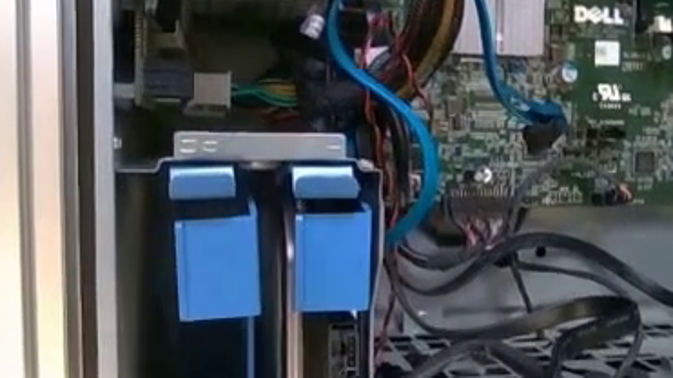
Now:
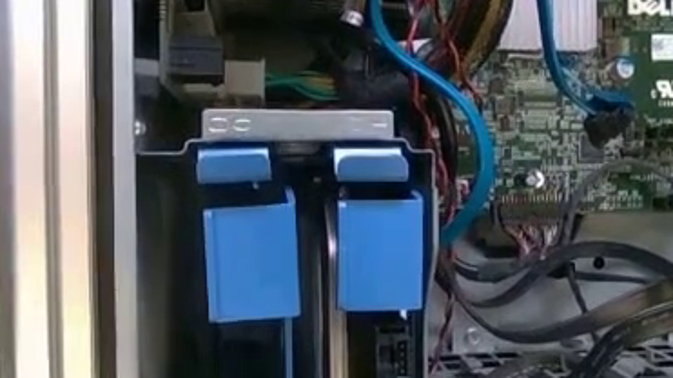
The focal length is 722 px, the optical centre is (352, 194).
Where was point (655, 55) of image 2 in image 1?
[598, 60]
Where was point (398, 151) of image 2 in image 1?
[349, 171]
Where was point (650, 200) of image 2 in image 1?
[589, 196]
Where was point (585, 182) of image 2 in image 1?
[529, 178]
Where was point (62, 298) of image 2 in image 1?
[35, 281]
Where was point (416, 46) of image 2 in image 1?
[371, 58]
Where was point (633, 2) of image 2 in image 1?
[580, 10]
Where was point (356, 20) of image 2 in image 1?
[316, 33]
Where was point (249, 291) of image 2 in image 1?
[215, 294]
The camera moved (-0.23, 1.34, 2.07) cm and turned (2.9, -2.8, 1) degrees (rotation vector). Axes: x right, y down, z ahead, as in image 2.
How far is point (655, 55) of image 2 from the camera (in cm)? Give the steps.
Same point in image 1: (598, 60)
Lens distortion: small
Corrected for the turn = (598, 60) rotated by (-2.9, 2.8, -1) degrees = (634, 91)
Disparity in y = 91 − 55 = 36 px
Pixels from centre = 91 − 194 = -103 px
Depth = (focal length × move down − pixels from centre × move ahead) / disparity = (722 × 1.34 − (-103) × 2.07) / 36 = (967.48 − (-213.21)) / 36 = 1180.69 / 36 = 32.8 cm
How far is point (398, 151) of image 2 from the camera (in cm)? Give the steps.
Same point in image 1: (349, 171)
Lens distortion: small
Corrected for the turn = (349, 171) rotated by (-2.9, 2.8, -1) degrees = (384, 207)
Disparity in y = 207 − 151 = 56 px
Pixels from centre = 207 − 194 = 13 px
Depth = (focal length × move down − pixels from centre × move ahead) / disparity = (722 × 1.34 − 13 × 2.07) / 56 = (967.48 − 26.91) / 56 = 940.57 / 56 = 16.8 cm
